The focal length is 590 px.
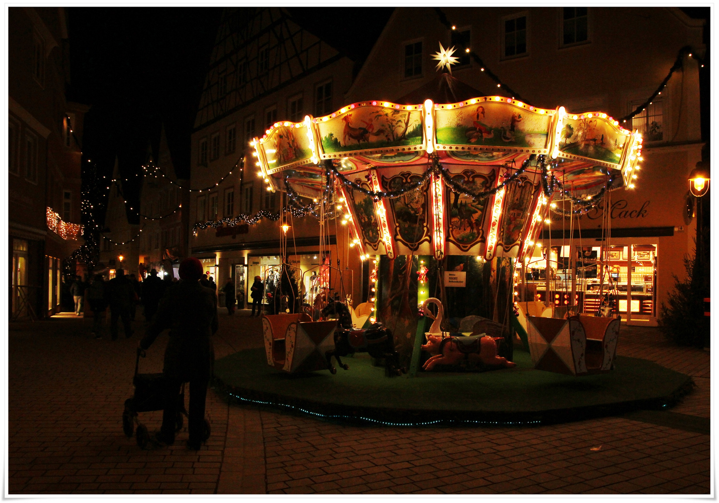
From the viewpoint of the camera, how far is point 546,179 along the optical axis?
897 cm

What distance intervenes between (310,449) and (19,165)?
607 inches

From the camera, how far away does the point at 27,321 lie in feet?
60.3

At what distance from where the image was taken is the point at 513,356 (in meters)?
11.1

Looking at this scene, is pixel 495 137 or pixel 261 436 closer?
pixel 261 436

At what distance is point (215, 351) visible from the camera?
12305 millimetres

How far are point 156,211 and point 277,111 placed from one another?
756 inches

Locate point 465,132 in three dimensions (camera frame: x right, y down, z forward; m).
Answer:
(1.46, -1.64, 8.16)

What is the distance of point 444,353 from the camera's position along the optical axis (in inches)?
358

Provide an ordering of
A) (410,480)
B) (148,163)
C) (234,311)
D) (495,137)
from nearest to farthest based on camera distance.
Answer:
(410,480) → (495,137) → (234,311) → (148,163)

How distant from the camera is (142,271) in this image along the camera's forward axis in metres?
28.6

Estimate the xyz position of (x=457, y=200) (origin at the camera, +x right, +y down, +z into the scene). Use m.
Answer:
(1.63, -0.85, 9.85)

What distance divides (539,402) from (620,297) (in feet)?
42.5

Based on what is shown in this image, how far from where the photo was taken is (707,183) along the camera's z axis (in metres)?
11.9

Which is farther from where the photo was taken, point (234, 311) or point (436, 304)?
point (234, 311)

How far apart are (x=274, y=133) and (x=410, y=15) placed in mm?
13005

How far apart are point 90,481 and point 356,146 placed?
18.7 feet

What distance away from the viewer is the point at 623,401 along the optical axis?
6895mm

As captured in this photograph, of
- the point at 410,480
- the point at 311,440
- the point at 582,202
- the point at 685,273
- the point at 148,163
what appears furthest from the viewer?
the point at 148,163

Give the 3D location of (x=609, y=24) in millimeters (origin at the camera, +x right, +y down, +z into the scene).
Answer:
(7410, -6707, 17500)

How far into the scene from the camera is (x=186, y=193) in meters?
34.8

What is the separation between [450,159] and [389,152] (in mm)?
1302

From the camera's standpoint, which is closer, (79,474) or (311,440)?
(79,474)
